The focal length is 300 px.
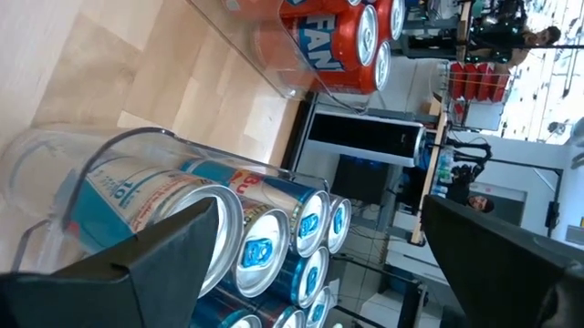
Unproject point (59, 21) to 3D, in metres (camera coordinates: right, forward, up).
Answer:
(-0.142, 0.182, 0.088)

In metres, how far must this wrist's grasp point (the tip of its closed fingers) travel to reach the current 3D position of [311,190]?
0.116

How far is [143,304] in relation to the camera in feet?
0.209

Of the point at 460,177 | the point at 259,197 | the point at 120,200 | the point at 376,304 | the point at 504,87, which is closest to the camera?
the point at 120,200

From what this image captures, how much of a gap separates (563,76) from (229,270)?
511.6 centimetres

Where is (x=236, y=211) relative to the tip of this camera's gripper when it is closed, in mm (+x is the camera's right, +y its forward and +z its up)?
(-36, 34, -5)

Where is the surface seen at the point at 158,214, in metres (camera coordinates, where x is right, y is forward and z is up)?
(-0.049, 0.110, -0.019)

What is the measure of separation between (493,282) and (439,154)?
3.204 m

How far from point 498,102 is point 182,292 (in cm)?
598.8

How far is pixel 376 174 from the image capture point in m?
2.959

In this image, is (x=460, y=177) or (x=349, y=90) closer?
(x=349, y=90)

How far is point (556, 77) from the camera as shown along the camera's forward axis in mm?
3789

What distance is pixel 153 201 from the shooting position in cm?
11.3

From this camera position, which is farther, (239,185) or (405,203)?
(405,203)

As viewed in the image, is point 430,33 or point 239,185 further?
point 430,33

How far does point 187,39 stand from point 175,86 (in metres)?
0.043

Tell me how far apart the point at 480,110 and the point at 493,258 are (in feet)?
19.262

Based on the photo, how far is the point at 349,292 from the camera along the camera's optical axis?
344.8 cm

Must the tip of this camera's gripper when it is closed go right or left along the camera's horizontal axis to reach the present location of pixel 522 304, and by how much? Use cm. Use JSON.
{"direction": "right", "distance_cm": 4.2}

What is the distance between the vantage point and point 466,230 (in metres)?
0.083

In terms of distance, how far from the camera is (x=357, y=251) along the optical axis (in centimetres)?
343.8

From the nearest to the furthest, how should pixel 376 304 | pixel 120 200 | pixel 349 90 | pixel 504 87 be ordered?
1. pixel 120 200
2. pixel 349 90
3. pixel 376 304
4. pixel 504 87

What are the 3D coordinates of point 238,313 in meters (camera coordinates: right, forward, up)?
(-0.030, 0.174, -0.089)

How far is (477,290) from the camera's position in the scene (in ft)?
0.262

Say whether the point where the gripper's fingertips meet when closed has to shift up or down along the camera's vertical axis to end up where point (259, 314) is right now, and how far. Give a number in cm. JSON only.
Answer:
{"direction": "down", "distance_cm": 9.5}

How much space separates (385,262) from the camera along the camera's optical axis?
389.0 cm

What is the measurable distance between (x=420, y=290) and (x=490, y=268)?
3275mm
